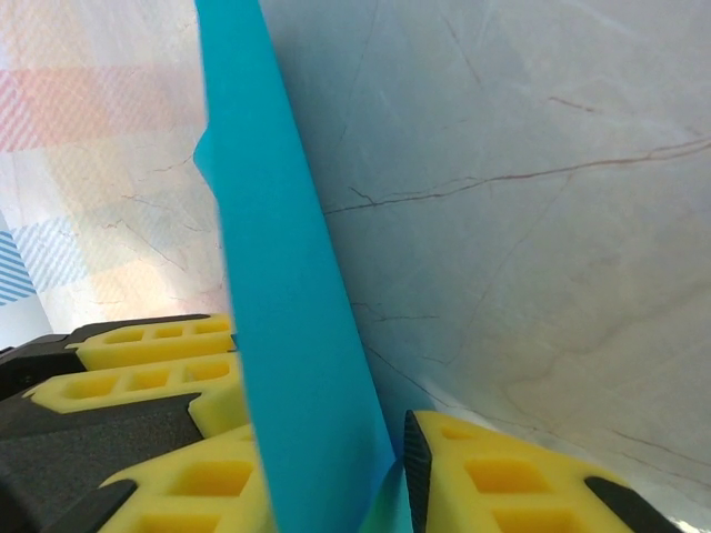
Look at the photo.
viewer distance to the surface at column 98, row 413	3.2 inches
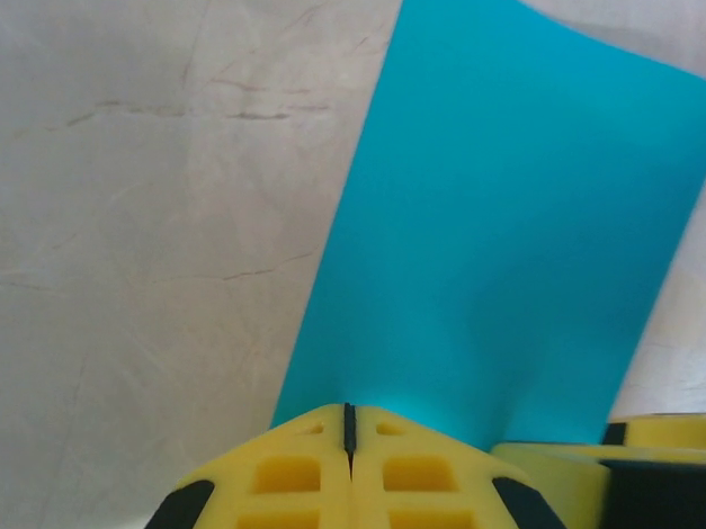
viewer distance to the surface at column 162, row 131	2.6 inches
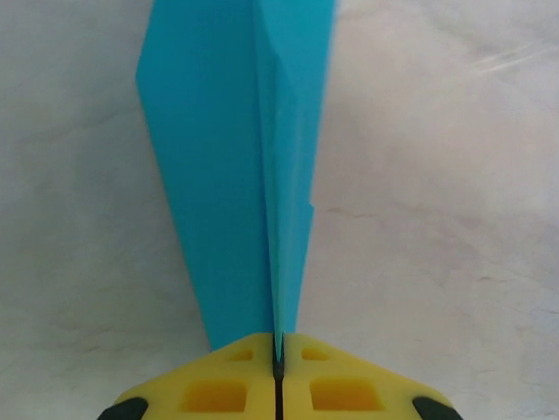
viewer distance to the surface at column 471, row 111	9.2 inches
